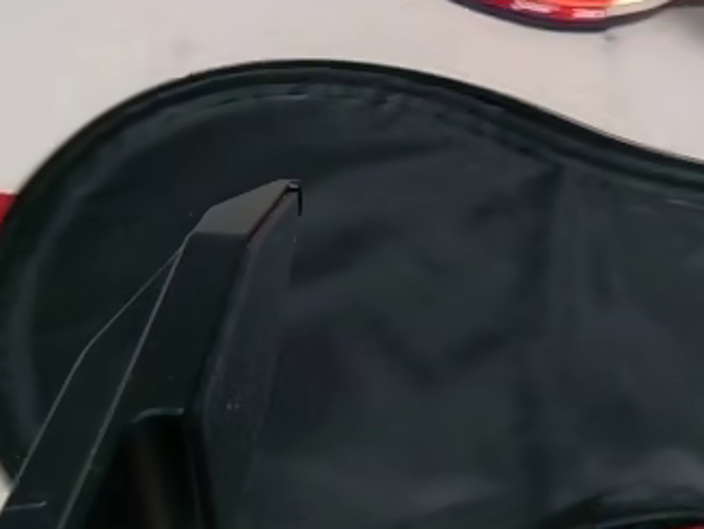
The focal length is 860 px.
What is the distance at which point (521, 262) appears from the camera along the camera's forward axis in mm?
251

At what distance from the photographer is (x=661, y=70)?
30.5 centimetres

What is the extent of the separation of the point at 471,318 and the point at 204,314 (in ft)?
0.508

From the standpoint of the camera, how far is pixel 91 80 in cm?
30.8

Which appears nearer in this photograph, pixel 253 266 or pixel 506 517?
pixel 253 266

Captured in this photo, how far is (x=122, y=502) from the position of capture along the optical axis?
0.265 feet

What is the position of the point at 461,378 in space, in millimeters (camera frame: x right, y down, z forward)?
(29, 30, 229)

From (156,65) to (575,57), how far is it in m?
0.154

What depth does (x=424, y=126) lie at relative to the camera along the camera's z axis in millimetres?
278

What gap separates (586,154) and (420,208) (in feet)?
0.194

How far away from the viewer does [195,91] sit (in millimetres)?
289

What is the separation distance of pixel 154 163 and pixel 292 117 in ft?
0.149

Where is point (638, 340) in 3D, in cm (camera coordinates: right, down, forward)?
(8.0, 2.1, 23.4)

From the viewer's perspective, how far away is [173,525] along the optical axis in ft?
0.294

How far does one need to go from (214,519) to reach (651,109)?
0.248 metres

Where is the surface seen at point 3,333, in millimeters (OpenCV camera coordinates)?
(-90, 17, 239)

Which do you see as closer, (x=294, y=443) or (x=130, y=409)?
(x=130, y=409)

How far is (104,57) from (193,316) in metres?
0.247

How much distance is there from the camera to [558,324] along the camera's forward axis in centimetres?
23.8

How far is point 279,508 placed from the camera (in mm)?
208

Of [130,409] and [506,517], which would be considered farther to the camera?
[506,517]
